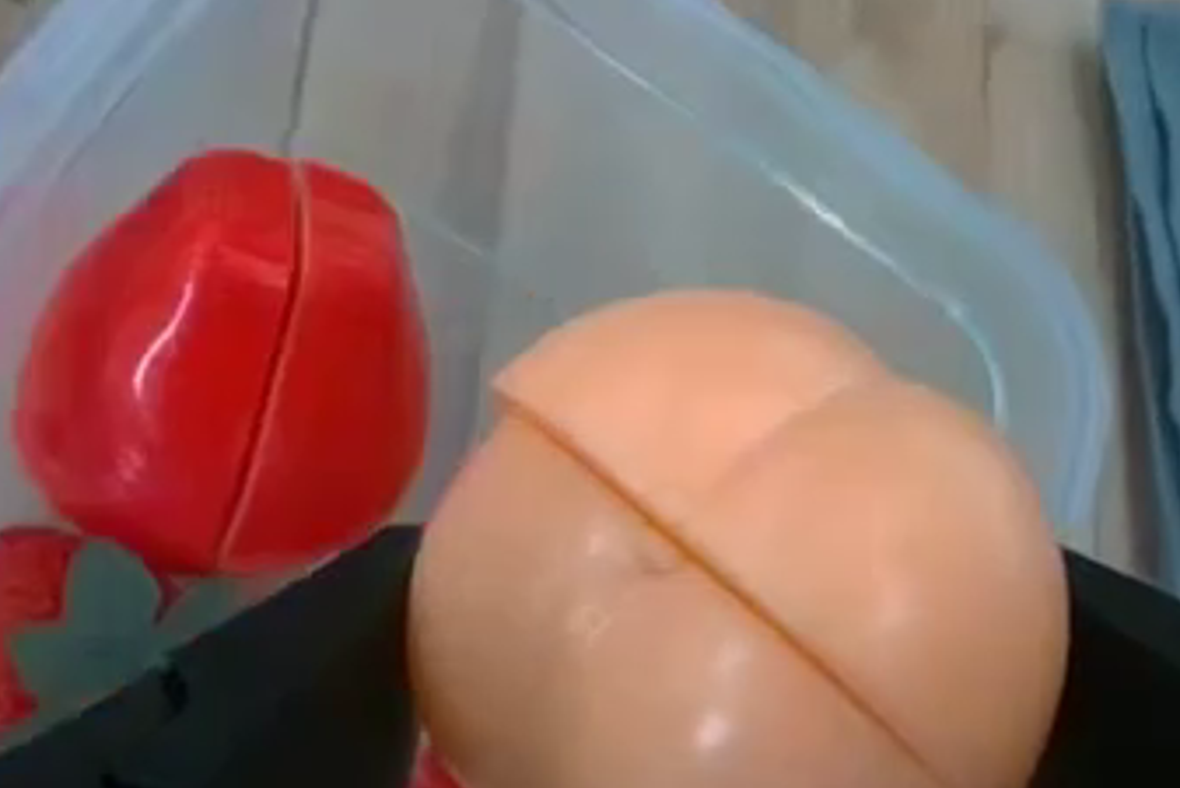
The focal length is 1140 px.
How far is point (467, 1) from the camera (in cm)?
24.3
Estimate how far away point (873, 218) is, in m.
0.203
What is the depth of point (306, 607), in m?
0.086
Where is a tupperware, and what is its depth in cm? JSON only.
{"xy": [362, 5], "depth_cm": 23.2}
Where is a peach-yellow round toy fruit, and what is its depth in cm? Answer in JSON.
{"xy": [744, 583], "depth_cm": 7.8}
